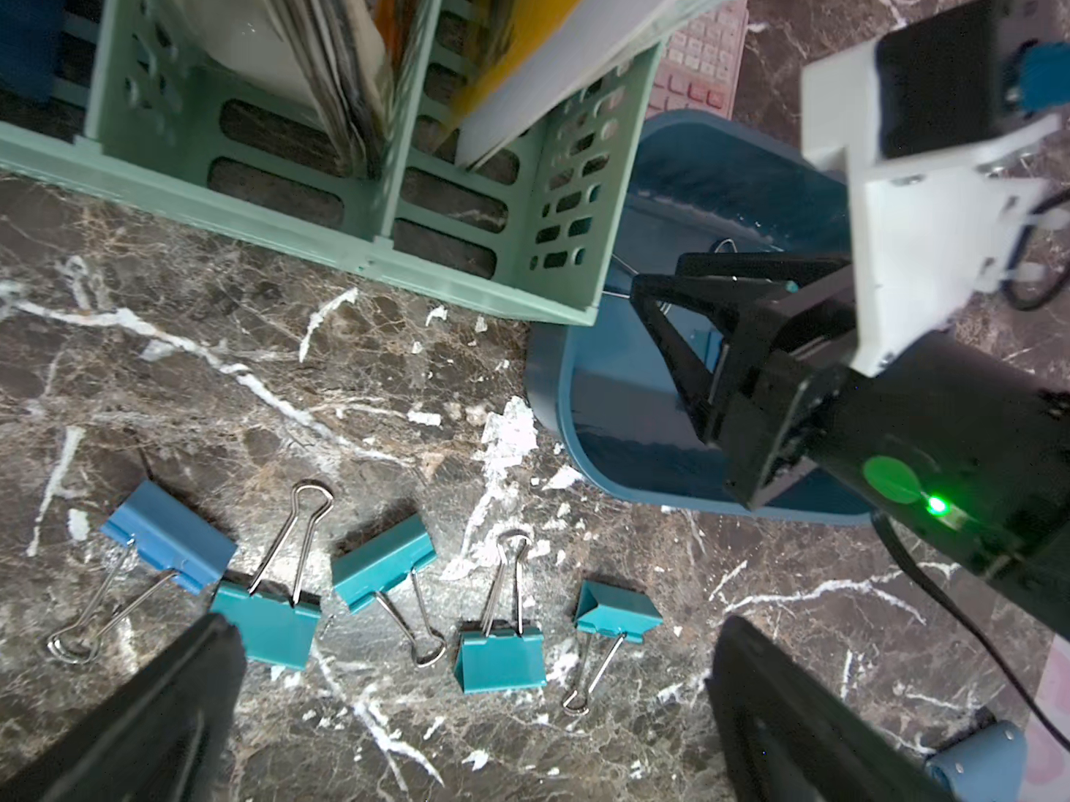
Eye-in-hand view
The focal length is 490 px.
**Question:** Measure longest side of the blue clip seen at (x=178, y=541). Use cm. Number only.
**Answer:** 5.0

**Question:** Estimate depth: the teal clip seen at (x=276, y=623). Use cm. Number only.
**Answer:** 23.7

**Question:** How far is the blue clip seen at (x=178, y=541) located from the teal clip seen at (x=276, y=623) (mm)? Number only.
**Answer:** 61

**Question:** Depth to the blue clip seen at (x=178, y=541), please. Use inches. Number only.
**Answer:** 8.4

